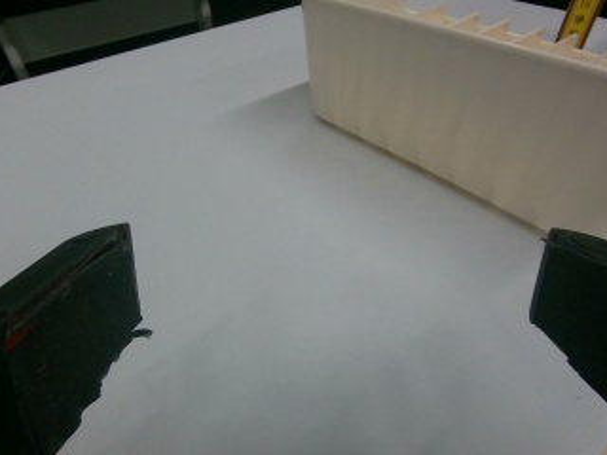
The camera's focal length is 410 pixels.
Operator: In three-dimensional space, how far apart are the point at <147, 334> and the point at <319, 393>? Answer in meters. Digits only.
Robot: 0.080
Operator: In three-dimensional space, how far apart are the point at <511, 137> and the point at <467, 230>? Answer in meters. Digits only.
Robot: 0.053
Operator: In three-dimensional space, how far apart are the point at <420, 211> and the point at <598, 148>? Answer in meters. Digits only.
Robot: 0.089
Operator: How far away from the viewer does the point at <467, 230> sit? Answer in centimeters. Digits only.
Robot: 22.9
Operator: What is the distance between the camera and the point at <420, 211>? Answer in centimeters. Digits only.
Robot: 24.1
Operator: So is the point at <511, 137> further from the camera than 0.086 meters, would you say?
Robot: yes
